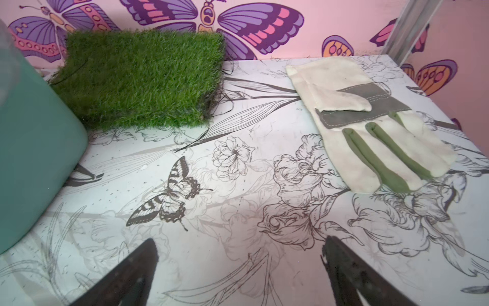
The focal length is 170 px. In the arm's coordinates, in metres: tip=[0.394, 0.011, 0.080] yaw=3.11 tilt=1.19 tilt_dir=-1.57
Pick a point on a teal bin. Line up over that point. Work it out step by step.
Teal bin: pixel (43, 134)
Where the gripper would land: (246, 271)
Offset right in the image ~ -0.218 m
Offset up in the image ~ 0.108 m
Image right, in the arm's axes = (cos(yaw), sin(yaw)) = (cos(3.11), sin(3.11)) = (-1.000, 0.032)
Image up, in the arm's axes = (-sin(yaw), cos(yaw)) = (-0.032, -1.000)
Move = offset right * image right + offset up * image up = -0.218 * (-1.000, 0.032) + 0.108 * (-0.032, -1.000) = (0.215, -0.115) m
Goal = tip + move = (0.394, 0.011) + (0.215, -0.115) = (0.609, -0.104) m
Distance to move = sqrt(0.215**2 + (-0.115)**2) = 0.244 m
Lined up before moving (within 0.02 m)? 0.244 >= 0.02, so no
